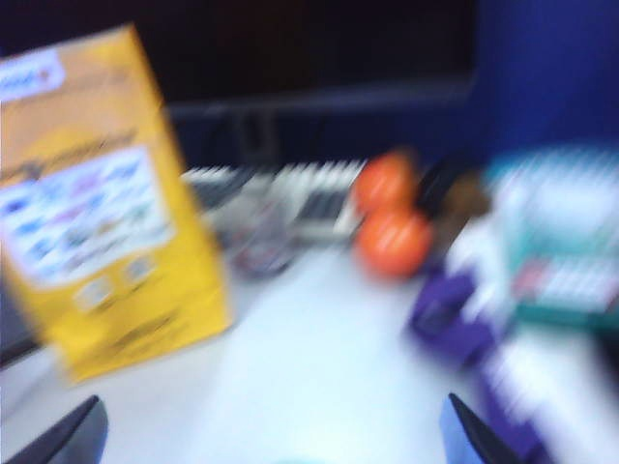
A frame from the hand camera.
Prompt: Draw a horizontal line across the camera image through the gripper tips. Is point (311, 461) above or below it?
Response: Point (311, 461) appears below the gripper tips in the camera image.

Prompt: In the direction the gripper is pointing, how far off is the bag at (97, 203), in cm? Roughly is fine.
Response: 24 cm in the pointing direction.

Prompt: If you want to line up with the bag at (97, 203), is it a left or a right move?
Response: Pretty sure it's left.

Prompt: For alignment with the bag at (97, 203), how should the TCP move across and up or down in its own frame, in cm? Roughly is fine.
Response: Move the gripper 17 cm left and 8 cm down.

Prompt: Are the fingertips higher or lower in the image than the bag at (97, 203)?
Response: The fingertips are lower in the image.

